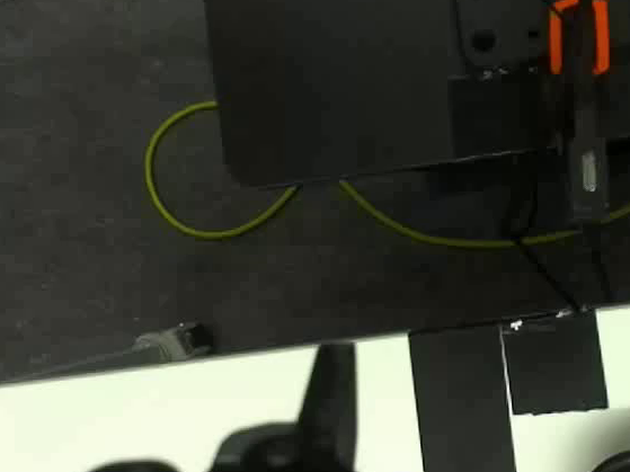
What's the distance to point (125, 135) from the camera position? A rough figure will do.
1.42 m.

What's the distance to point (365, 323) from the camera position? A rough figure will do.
1.29 m.

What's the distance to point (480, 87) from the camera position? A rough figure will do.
0.44 m.

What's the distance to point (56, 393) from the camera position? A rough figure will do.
0.51 m.

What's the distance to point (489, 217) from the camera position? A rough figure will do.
1.22 m.

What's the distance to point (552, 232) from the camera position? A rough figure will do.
1.19 m.

